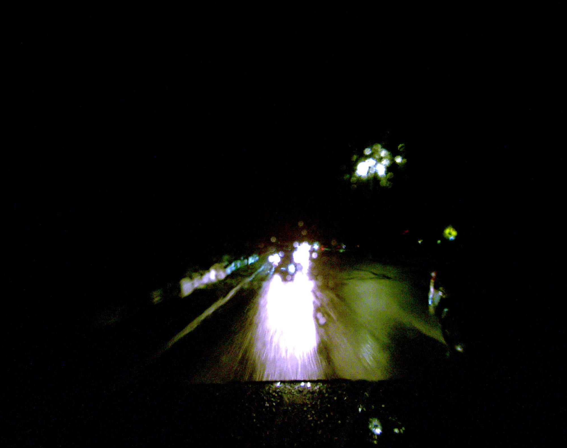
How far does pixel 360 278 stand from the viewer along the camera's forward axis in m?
12.1

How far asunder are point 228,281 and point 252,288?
1.18 metres

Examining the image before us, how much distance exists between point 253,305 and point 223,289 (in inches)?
85.8

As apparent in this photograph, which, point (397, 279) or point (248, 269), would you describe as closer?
point (397, 279)

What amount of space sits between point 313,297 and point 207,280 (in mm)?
3688

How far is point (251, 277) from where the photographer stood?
42.6 ft

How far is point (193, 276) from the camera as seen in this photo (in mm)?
7758

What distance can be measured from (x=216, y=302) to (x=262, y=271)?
1010 centimetres

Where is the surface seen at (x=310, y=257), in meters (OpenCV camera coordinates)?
(3.44, 4.32, 32.83)

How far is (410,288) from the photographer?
29.5ft

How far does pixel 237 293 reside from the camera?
29.5 feet

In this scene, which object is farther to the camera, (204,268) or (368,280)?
(368,280)

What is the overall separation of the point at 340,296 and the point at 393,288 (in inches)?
101

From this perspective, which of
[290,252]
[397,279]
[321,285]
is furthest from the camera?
[290,252]

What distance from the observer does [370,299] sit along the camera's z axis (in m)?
7.47

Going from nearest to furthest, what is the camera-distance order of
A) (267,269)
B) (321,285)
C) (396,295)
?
1. (396,295)
2. (321,285)
3. (267,269)

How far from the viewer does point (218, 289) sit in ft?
27.8

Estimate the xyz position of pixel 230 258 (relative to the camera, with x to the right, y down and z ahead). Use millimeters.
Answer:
(-2667, 1741, 12977)

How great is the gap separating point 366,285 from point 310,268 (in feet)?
27.4

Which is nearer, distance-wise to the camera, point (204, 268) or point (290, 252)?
point (204, 268)

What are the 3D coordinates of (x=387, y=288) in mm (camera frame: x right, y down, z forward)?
(3854, 2386, 9252)

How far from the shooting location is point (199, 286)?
315 inches

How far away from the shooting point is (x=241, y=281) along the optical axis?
11.2 metres
